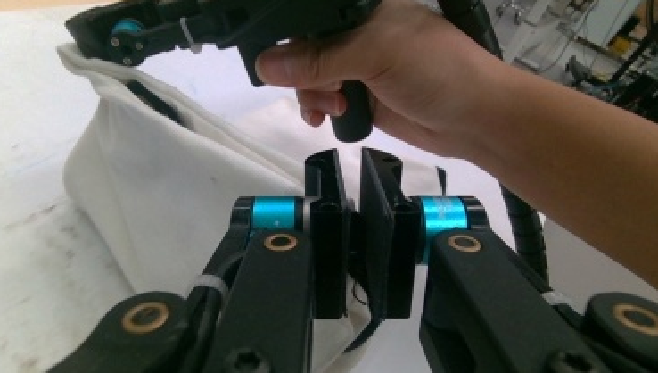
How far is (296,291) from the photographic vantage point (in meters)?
0.062

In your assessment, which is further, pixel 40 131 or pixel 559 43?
pixel 559 43

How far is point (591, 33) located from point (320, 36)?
415.6 centimetres

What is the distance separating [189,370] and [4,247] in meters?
0.215

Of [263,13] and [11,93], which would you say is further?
[11,93]

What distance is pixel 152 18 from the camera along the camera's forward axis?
16.0cm

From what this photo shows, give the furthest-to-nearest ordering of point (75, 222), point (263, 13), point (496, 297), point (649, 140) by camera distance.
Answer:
point (75, 222)
point (649, 140)
point (263, 13)
point (496, 297)

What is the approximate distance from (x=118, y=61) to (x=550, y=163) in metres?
0.201

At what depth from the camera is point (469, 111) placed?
0.180 metres

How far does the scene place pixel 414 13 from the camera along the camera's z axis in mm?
170

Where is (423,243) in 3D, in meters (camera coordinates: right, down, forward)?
(0.021, 0.013, 0.088)

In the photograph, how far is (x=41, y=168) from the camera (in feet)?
0.799

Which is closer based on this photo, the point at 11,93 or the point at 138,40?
the point at 138,40

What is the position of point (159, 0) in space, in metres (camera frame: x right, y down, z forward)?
(-0.071, -0.077, 0.157)

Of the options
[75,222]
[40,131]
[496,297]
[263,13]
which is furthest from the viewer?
[40,131]

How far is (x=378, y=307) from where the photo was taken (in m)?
0.094

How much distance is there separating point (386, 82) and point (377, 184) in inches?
3.59

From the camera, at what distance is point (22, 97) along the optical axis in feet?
0.923

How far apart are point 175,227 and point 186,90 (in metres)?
0.214

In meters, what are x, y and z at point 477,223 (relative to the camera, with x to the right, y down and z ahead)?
(0.033, 0.008, 0.088)

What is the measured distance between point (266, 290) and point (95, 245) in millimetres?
202

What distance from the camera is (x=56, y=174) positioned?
244mm

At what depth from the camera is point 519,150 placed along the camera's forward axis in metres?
0.186
